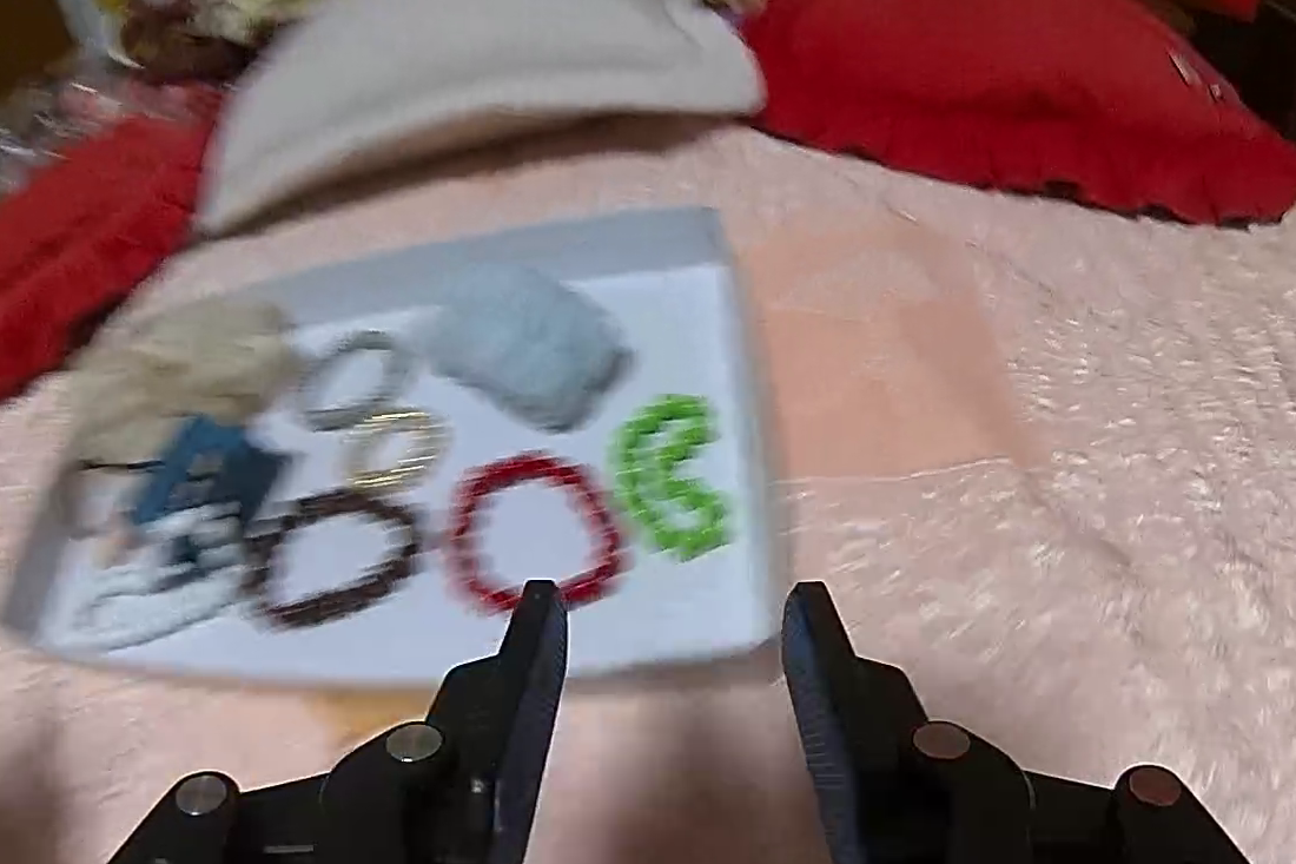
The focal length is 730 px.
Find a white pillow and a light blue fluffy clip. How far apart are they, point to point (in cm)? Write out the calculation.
White pillow: pixel (494, 37), depth ≈ 37.5 cm
Light blue fluffy clip: pixel (514, 335), depth ≈ 26.7 cm
Offset across the image ≈ 19.6 cm
Depth offset = 37.5 − 26.7 = 10.8 cm
Straight-line distance = √(offset across the image² + depth offset²) = √(19.6² + 10.8²) = 22.4 cm
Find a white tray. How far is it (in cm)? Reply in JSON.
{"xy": [658, 271], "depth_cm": 33.5}
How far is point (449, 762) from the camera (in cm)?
7.4
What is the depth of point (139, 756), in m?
0.201
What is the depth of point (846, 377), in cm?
27.3
